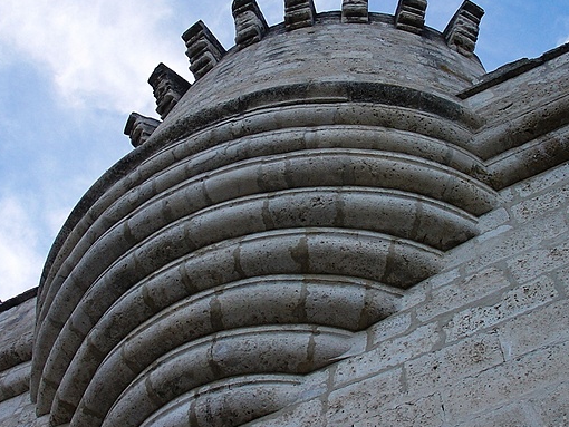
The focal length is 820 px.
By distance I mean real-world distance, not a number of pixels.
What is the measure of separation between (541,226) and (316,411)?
1200 millimetres

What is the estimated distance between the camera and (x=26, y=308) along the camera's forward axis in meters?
5.92

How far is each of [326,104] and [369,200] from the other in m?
0.70

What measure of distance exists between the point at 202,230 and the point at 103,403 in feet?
2.98

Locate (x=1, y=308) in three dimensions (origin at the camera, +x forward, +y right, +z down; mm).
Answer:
(6106, -2116, 709)

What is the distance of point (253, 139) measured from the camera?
388 cm

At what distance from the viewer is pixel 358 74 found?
4.86 meters

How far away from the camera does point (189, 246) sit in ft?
12.0

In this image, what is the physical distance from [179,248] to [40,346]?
1202 millimetres

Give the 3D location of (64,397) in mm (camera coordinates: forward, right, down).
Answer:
(3993, -1075, 898)

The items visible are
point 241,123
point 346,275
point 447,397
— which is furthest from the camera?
point 241,123

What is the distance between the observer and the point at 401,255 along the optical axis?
3.38 meters

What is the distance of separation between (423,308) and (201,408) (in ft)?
3.12

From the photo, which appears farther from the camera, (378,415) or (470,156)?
(470,156)

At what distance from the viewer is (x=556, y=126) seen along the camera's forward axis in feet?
12.7

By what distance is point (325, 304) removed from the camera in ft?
10.7

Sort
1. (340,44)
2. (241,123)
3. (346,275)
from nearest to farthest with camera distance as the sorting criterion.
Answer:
(346,275)
(241,123)
(340,44)

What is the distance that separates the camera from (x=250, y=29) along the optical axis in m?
7.20

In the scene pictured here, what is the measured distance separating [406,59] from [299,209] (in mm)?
2307

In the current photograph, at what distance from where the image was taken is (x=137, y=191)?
162 inches

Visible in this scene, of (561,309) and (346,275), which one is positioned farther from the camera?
(346,275)

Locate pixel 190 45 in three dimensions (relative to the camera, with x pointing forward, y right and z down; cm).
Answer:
(825, -96, -171)
